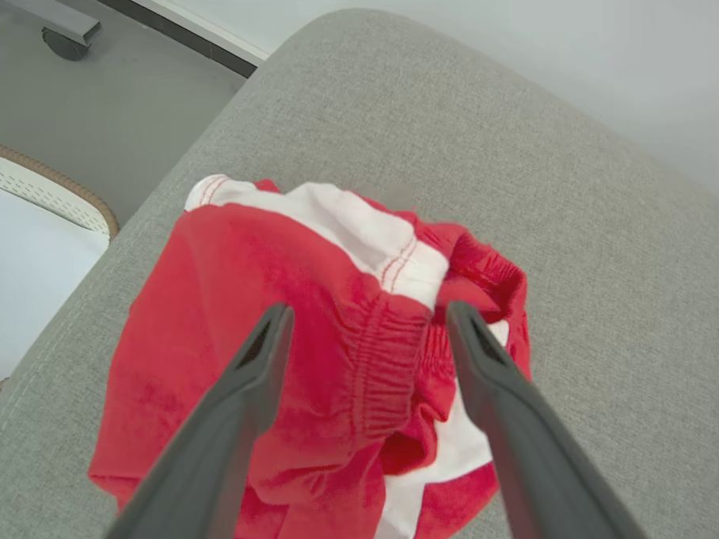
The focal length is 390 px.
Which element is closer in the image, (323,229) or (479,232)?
(323,229)

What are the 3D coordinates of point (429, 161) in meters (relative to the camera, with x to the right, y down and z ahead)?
(0.046, -0.071, 0.255)

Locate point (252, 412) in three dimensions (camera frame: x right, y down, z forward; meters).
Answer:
(-0.021, 0.028, 0.077)

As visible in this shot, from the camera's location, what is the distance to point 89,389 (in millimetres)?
191

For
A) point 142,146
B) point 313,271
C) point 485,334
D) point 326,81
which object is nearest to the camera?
point 485,334

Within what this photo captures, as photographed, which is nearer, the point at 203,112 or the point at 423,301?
the point at 423,301

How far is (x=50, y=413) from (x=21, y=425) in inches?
0.56

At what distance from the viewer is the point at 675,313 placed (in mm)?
249

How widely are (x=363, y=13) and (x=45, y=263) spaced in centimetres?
43.1

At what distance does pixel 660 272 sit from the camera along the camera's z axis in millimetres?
259

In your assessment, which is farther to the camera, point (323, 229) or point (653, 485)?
point (653, 485)

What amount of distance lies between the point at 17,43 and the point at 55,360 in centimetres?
70.7

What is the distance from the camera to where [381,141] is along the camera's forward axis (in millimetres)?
256

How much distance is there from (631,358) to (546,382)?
62mm

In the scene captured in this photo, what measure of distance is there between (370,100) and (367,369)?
0.219 meters

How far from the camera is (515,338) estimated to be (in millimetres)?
181

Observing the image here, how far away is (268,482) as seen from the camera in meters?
0.123

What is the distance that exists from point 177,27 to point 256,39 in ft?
0.532

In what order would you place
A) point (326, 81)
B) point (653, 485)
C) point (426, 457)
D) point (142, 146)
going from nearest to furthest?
1. point (426, 457)
2. point (653, 485)
3. point (326, 81)
4. point (142, 146)

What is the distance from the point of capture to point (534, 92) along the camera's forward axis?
1.044 ft

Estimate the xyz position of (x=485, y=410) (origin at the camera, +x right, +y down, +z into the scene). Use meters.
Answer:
(0.025, 0.028, 0.078)

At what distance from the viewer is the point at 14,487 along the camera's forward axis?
17.5cm

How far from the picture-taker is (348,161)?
0.807 ft
